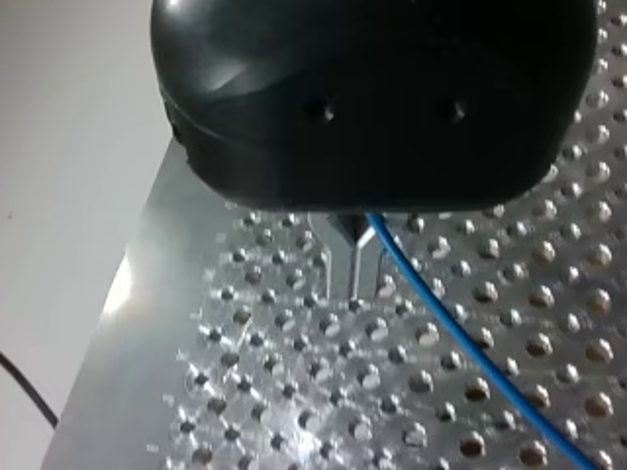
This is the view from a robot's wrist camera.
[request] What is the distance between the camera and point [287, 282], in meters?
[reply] 0.265 meters.
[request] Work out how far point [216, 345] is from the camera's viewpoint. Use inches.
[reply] 10.1 inches.
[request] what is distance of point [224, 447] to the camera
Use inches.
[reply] 9.2 inches.
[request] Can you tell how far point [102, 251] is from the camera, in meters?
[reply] 0.904 meters.
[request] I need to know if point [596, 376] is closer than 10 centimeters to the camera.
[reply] No.
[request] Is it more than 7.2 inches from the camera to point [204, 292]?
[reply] Yes.
